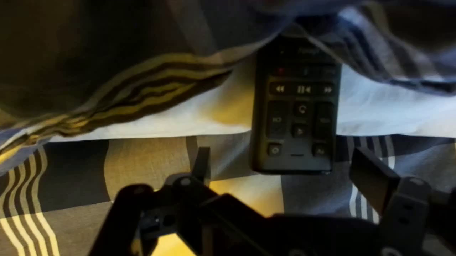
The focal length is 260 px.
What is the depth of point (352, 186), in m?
0.23
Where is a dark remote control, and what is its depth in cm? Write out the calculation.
Location: (298, 71)
Edge pixels: (254, 103), (336, 109)
Apparent span = √((336 - 254)² + (109 - 103)²) = 82 px
Actual span ≈ 4.5 cm
Depth = focal length × actual span / apparent span = 260 × 4.5 / 82 = 14.3 cm
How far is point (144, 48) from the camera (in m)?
0.09
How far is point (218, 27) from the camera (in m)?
0.09
